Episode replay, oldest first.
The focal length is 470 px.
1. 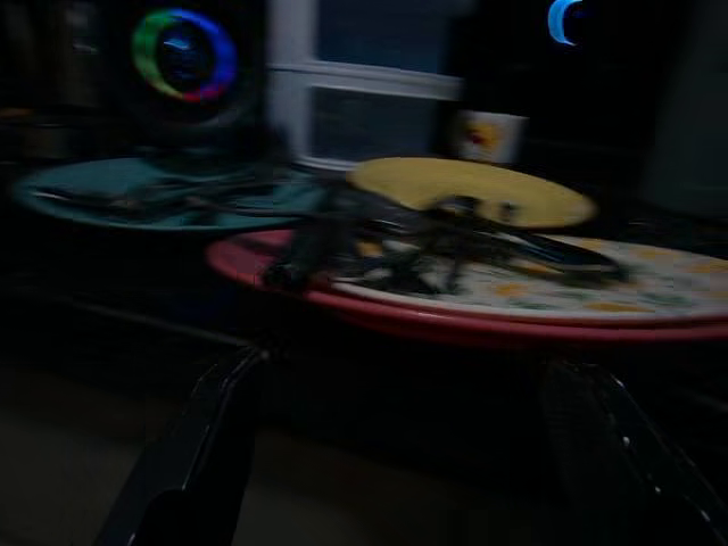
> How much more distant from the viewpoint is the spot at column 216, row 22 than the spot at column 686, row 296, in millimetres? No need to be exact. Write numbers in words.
Two hundred seventeen millimetres
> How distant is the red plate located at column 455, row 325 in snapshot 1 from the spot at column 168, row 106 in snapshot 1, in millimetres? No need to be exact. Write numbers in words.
Four hundred fifteen millimetres
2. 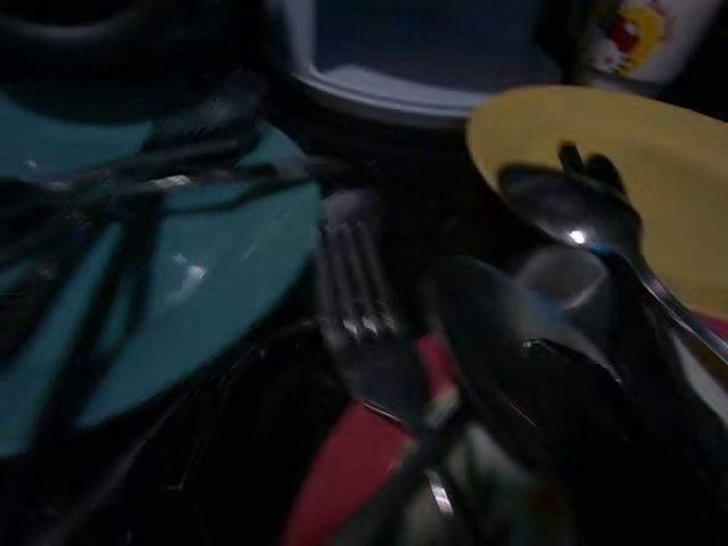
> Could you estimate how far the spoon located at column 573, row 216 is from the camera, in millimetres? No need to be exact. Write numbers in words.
One hundred fifty-eight millimetres
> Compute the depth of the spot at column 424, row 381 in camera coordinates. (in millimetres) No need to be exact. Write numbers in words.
One hundred eleven millimetres
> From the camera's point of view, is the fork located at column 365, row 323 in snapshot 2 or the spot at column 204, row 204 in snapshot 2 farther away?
The spot at column 204, row 204 in snapshot 2
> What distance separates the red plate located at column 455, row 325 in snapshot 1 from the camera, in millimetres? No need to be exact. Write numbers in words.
One hundred fifty-six millimetres
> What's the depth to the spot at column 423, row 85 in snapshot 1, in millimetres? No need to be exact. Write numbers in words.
Four hundred eighty-six millimetres
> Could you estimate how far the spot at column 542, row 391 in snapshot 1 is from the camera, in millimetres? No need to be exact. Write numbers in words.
One hundred two millimetres
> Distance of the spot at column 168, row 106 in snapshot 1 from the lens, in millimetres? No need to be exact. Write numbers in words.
Four hundred fifty-three millimetres
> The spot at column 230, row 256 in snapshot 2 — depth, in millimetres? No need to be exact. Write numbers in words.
One hundred seventy-five millimetres
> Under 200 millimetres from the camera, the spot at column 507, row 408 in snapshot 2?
Yep
